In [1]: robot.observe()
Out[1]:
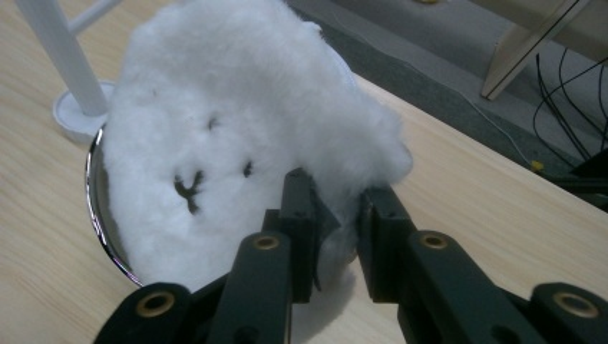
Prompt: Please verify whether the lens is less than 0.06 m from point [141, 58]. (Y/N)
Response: N.

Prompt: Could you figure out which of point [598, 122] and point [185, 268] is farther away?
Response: Point [598, 122].

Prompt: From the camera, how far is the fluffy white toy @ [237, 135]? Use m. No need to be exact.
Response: 0.11 m.

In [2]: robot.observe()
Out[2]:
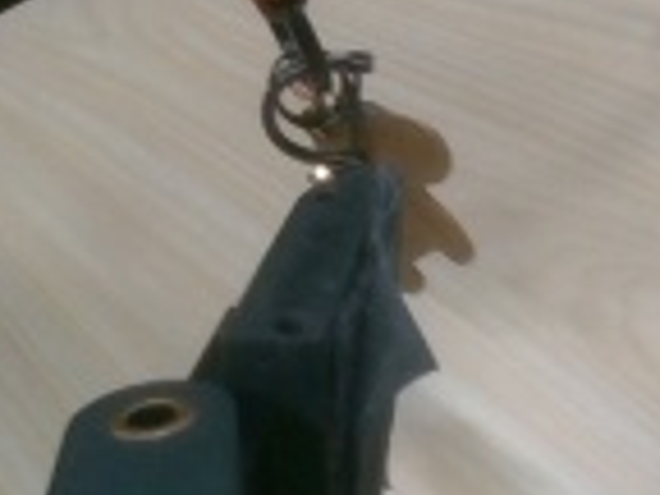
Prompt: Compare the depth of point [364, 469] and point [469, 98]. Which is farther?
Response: Point [469, 98].

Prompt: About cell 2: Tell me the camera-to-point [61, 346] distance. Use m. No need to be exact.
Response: 0.32 m.

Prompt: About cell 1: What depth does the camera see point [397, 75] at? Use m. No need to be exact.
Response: 1.42 m.

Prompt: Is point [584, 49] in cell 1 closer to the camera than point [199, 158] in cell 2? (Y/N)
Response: N.

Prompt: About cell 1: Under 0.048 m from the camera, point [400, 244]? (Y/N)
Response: N.

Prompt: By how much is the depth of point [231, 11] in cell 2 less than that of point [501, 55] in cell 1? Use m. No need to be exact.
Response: 1.06 m.

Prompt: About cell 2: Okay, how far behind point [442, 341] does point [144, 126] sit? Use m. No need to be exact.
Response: 0.13 m.

